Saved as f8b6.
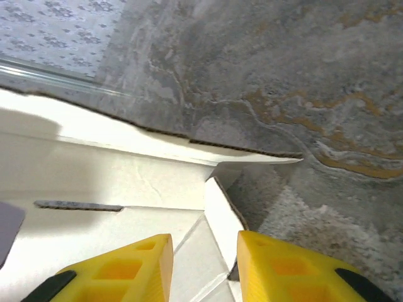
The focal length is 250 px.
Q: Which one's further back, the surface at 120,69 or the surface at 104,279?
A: the surface at 120,69
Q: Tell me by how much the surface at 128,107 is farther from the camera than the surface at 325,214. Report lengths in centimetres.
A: roughly 24.5 cm
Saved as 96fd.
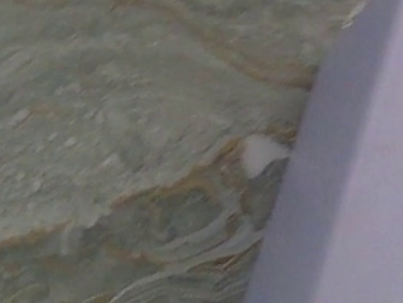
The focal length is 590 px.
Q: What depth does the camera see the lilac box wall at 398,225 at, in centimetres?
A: roughly 12.3 cm
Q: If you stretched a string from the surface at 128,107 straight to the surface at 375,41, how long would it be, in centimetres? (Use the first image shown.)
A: roughly 30.0 cm
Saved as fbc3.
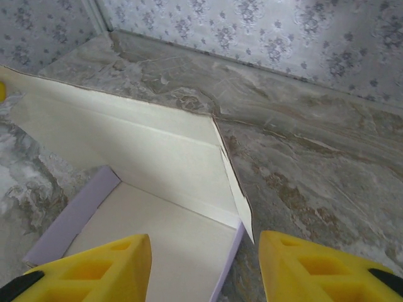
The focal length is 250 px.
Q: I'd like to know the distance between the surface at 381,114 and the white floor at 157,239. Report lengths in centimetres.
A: roughly 37.1 cm
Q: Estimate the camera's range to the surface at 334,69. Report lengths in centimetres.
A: roughly 41.6 cm
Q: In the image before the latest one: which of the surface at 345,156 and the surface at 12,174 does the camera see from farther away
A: the surface at 12,174
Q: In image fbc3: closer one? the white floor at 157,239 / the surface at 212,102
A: the white floor at 157,239
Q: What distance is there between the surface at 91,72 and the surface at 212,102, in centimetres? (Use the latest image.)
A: roughly 32.0 cm
